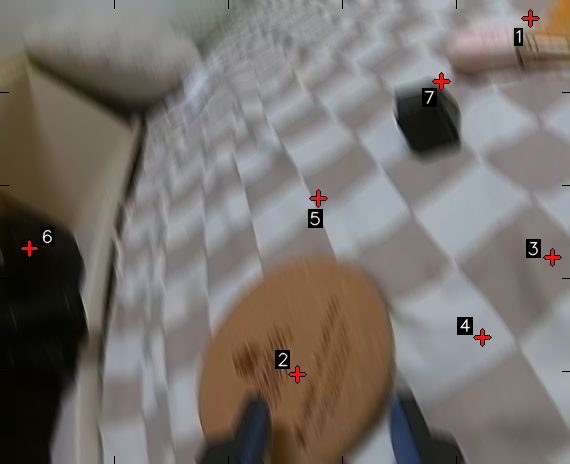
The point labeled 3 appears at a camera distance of 0.103 m.
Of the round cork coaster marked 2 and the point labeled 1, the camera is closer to the round cork coaster marked 2.
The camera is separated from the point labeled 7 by 0.200 m.
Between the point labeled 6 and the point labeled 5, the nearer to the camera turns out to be the point labeled 5.
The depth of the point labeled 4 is 0.103 m.
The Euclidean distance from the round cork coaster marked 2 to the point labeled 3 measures 0.098 m.
